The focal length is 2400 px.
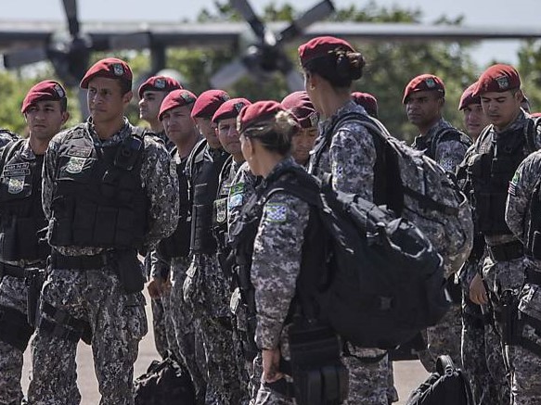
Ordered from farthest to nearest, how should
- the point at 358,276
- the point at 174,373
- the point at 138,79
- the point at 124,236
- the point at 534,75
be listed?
the point at 534,75 → the point at 138,79 → the point at 174,373 → the point at 124,236 → the point at 358,276

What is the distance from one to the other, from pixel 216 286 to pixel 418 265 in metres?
5.62

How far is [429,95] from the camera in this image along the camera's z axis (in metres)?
16.1

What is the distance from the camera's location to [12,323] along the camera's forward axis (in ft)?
45.7

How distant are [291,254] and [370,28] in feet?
217

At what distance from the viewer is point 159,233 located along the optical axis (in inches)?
536

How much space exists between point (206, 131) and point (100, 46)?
45741 mm

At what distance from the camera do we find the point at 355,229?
9294mm

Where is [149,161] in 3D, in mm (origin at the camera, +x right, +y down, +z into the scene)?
(-673, -228, 13420)

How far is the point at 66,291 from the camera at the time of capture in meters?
13.1

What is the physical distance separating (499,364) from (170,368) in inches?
91.0

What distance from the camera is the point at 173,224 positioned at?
13.6 m

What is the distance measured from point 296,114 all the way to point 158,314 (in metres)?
5.73

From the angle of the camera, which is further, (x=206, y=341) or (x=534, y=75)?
(x=534, y=75)

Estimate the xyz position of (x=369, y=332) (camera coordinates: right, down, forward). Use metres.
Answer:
(0.39, 0.51, 9.46)

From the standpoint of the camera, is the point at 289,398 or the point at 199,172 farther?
the point at 199,172

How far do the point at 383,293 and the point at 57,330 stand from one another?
419cm

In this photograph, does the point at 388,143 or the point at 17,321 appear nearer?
the point at 388,143

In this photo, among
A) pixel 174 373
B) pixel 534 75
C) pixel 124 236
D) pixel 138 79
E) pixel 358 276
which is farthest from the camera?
pixel 534 75

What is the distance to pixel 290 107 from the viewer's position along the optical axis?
1225cm

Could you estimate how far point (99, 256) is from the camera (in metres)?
13.2

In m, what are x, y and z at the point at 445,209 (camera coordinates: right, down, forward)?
(0.74, 0.03, 10.19)

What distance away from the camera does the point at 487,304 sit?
46.9 feet
